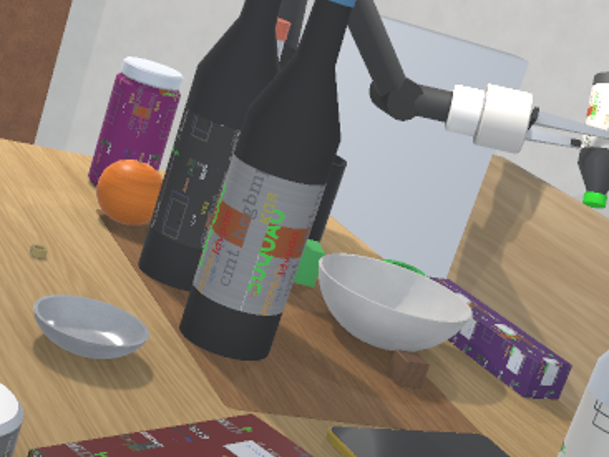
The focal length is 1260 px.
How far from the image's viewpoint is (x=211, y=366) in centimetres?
96.3

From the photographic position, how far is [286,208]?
961 millimetres

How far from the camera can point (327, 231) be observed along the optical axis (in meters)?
1.463

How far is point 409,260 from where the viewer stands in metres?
2.801

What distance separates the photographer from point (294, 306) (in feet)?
3.816

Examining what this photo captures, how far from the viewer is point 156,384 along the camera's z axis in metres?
0.900

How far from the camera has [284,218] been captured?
0.963 meters
